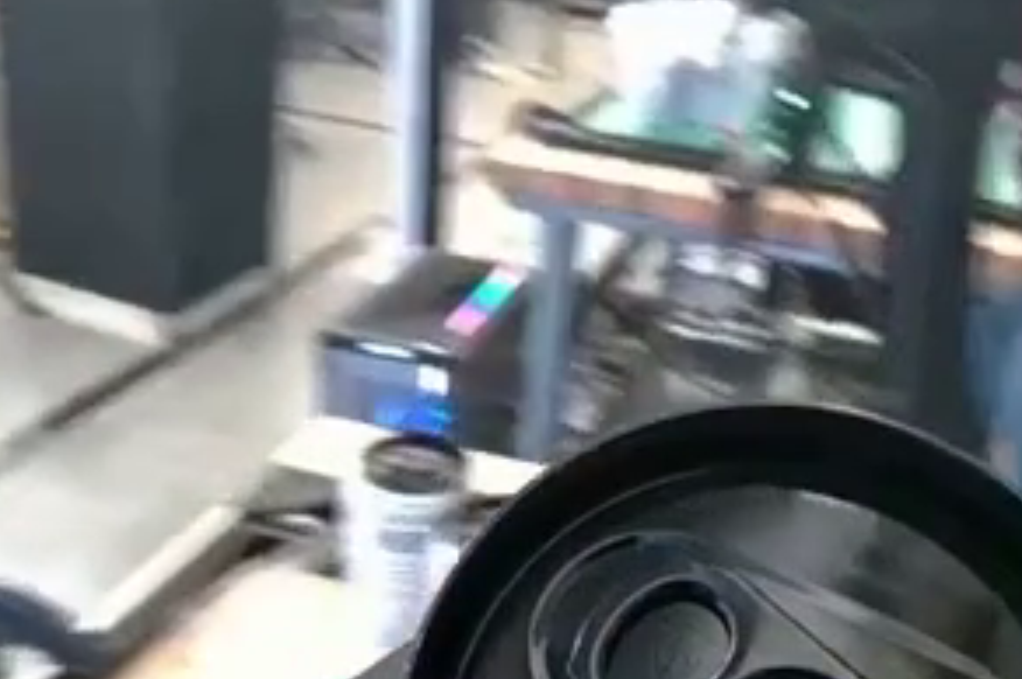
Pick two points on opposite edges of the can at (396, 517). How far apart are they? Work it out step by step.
Actual size: about 8.0 cm
Endpoints: (367, 606), (424, 436)
Size in pixels = sqrt((424 - 367)^2 + (606 - 436)^2) = 179 px
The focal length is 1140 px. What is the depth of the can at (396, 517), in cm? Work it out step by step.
Distance from the camera = focal length * actual size / size in pixels = 1140 * 8.0 / 179 = 50.9 cm
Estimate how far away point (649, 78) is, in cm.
183.8
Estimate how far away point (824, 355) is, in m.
2.73
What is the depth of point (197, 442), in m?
2.50
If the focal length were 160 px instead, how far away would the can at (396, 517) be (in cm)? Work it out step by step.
Distance from the camera = focal length * actual size / size in pixels = 160 * 8.0 / 179 = 7.2 cm
